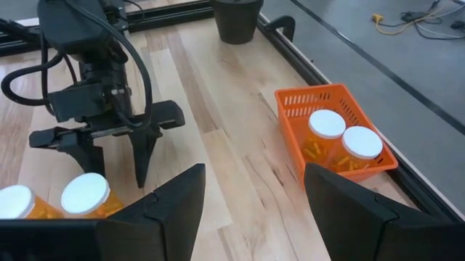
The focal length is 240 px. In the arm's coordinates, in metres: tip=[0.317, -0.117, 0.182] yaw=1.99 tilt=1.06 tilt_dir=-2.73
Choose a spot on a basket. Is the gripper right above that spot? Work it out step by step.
Basket: at (301, 101)
Spot straight below the gripper: below the picture
Offset right in the picture ≈ 0.097 m
Offset up in the picture ≈ 0.223 m
Picture right, in the arm's axes = (cos(yaw), sin(yaw)) = (cos(1.99), sin(1.99)) = (-0.407, 0.913)
Picture up, in the arm's axes = (-sin(yaw), cos(yaw)) = (-0.913, -0.407)
Move = offset right × picture right + offset up × picture up = 0.097 × (-0.407, 0.913) + 0.223 × (-0.913, -0.407) = (-0.243, -0.002) m
Target = tip + move = (0.317, -0.117) + (-0.243, -0.002) = (0.074, -0.119) m
Distance to move = √((-0.243)² + (-0.002)²) = 0.243 m
Lined up (within 0.02 m)? 0.243 ≥ 0.02, so no
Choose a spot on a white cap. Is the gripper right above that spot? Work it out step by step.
White cap: at (86, 192)
Spot straight below the gripper: below the picture
Offset right in the picture ≈ -0.163 m
Offset up in the picture ≈ 0.053 m
Picture right, in the arm's axes = (cos(yaw), sin(yaw)) = (cos(1.99), sin(1.99)) = (-0.407, 0.913)
Picture up, in the arm's axes = (-sin(yaw), cos(yaw)) = (-0.913, -0.407)
Move = offset right × picture right + offset up × picture up = -0.163 × (-0.407, 0.913) + 0.053 × (-0.913, -0.407) = (0.018, -0.170) m
Target = tip + move = (0.317, -0.117) + (0.018, -0.170) = (0.335, -0.287) m
Distance to move = √(0.018² + (-0.170)²) = 0.171 m
Lined up (within 0.02 m)? 0.171 ≥ 0.02, so no
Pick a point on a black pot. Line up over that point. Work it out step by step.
Black pot: at (236, 11)
Spot straight below the gripper: below the picture
Offset right in the picture ≈ -0.005 m
Offset up in the picture ≈ 0.430 m
Picture right, in the arm's axes = (cos(yaw), sin(yaw)) = (cos(1.99), sin(1.99)) = (-0.407, 0.913)
Picture up, in the arm's axes = (-sin(yaw), cos(yaw)) = (-0.913, -0.407)
Move = offset right × picture right + offset up × picture up = -0.005 × (-0.407, 0.913) + 0.430 × (-0.913, -0.407) = (-0.391, -0.180) m
Target = tip + move = (0.317, -0.117) + (-0.391, -0.180) = (-0.074, -0.297) m
Distance to move = √((-0.391)² + (-0.180)²) = 0.430 m
Lined up already (within 0.02 m)? 0.430 ≥ 0.02, so no
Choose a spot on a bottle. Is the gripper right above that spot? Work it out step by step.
Bottle: at (23, 206)
Spot straight below the gripper: below the picture
Offset right in the picture ≈ -0.220 m
Offset up in the picture ≈ 0.038 m
Picture right, in the arm's axes = (cos(yaw), sin(yaw)) = (cos(1.99), sin(1.99)) = (-0.407, 0.913)
Picture up, in the arm's axes = (-sin(yaw), cos(yaw)) = (-0.913, -0.407)
Move = offset right × picture right + offset up × picture up = -0.220 × (-0.407, 0.913) + 0.038 × (-0.913, -0.407) = (0.055, -0.216) m
Target = tip + move = (0.317, -0.117) + (0.055, -0.216) = (0.372, -0.333) m
Distance to move = √(0.055² + (-0.216)²) = 0.223 m
Lined up (within 0.02 m)? 0.223 ≥ 0.02, so no
